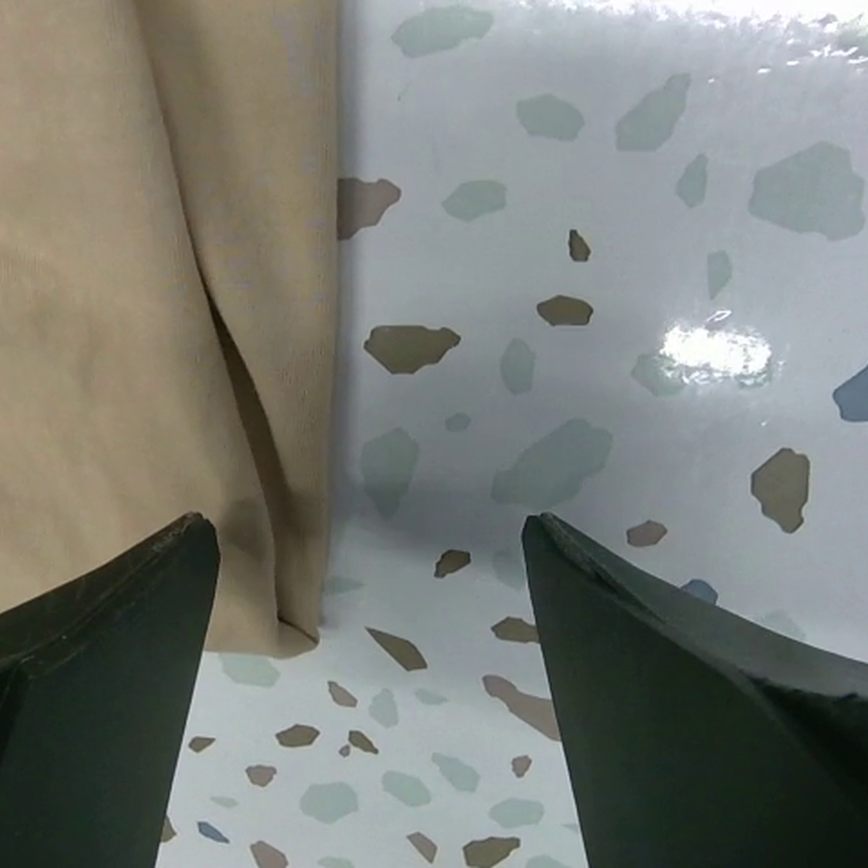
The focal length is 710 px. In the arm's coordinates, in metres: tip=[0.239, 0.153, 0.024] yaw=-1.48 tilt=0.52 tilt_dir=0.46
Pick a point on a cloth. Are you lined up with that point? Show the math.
Cloth: pixel (60, 207)
Spot straight below the gripper: (382, 496)
Offset right in the picture ≈ -0.064 m
Offset up in the picture ≈ 0.063 m
Picture right, in the arm's axes = (cos(yaw), sin(yaw)) = (cos(-1.48), sin(-1.48)) = (0.091, -0.996)
Picture up, in the arm's axes = (-sin(yaw), cos(yaw)) = (0.996, 0.091)
Move = offset right · picture right + offset up · picture up = -0.064 · (0.091, -0.996) + 0.063 · (0.996, 0.091) = (0.057, 0.069) m
Target = tip + move = (0.239, 0.153) + (0.057, 0.069) = (0.296, 0.222) m
Distance to move = √(0.057² + 0.069²) = 0.089 m
Lined up (within 0.02 m)? 0.089 ≥ 0.02, so no
